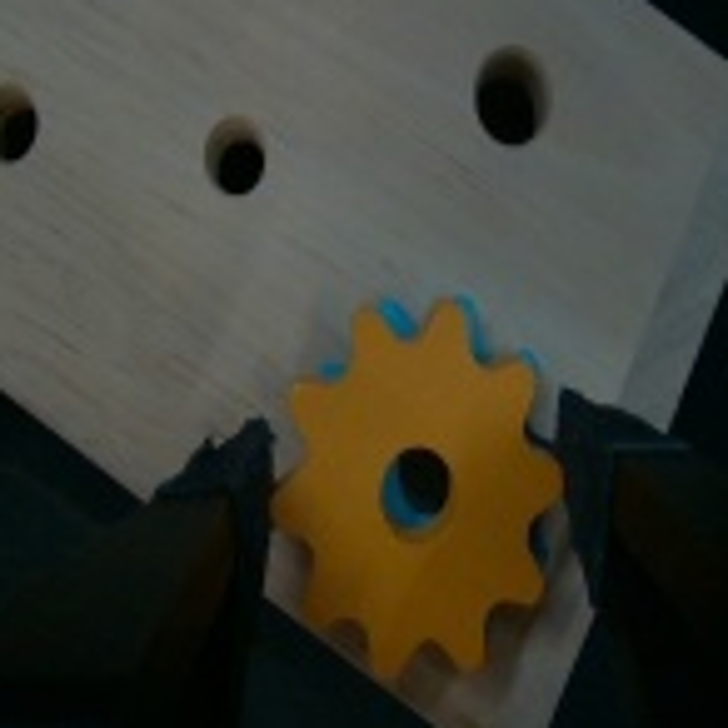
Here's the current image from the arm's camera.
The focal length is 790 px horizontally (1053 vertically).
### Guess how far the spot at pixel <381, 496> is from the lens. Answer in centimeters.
About 14.4 cm from the camera.

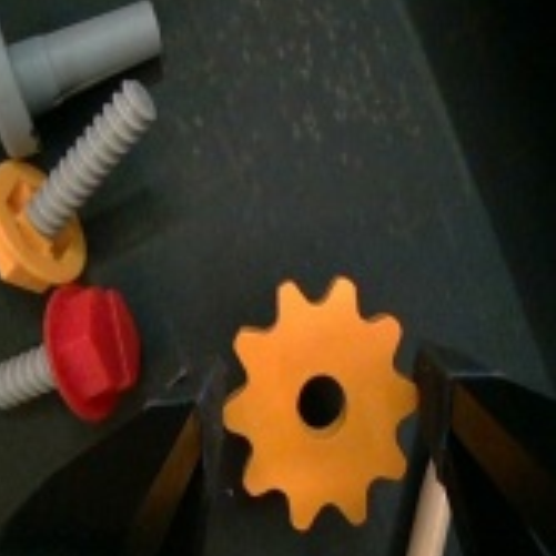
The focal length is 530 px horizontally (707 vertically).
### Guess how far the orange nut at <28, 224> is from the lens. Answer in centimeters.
About 16.7 cm from the camera.

